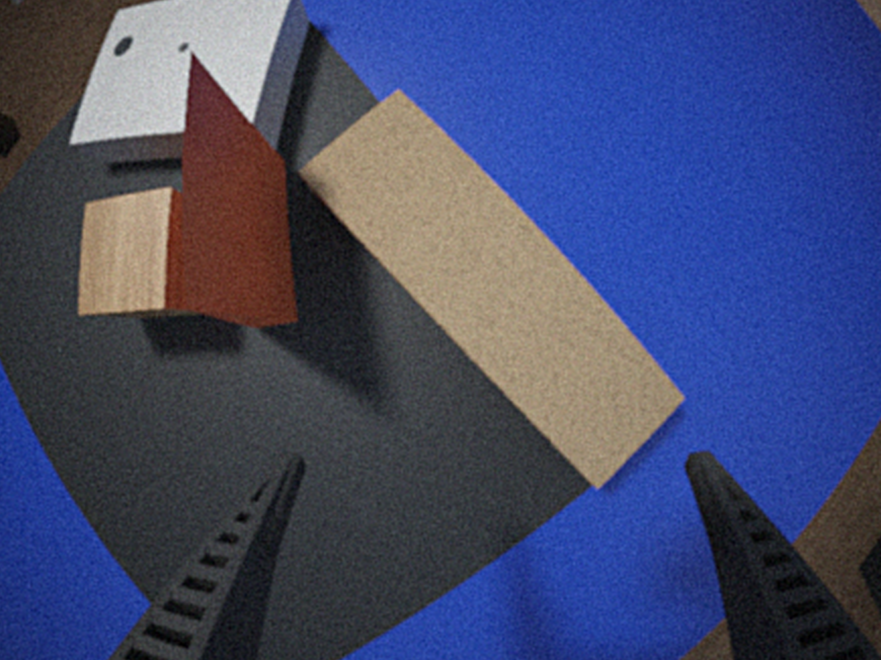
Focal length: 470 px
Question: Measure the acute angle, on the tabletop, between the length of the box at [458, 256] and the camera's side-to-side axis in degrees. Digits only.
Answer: 47

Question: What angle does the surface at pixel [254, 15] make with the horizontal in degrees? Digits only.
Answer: 0

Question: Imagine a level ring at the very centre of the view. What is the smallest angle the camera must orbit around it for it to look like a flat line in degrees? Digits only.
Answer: 89

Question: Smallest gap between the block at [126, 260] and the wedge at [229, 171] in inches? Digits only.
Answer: 0.7

